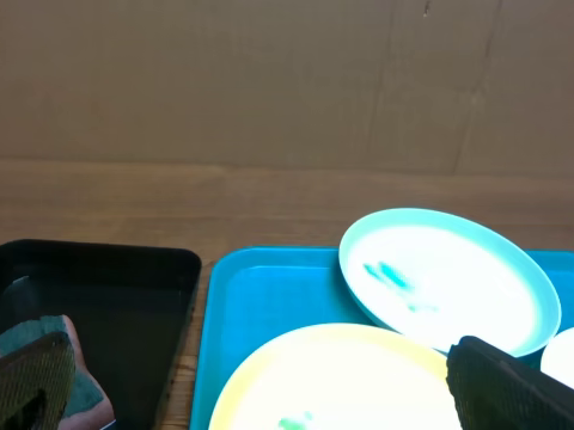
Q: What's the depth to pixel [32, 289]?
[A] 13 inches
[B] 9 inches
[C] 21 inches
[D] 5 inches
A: A
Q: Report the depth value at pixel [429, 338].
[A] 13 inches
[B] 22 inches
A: A
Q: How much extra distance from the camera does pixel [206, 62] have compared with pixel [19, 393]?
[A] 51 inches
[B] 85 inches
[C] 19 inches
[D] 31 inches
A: C
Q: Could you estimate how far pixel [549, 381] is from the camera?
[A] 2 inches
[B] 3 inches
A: B
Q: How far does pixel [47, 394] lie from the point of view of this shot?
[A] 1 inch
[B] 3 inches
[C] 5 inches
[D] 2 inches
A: B
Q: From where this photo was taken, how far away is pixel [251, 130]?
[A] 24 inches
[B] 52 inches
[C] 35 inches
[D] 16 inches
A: A
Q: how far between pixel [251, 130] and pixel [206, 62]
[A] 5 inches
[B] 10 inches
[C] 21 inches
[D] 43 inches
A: A
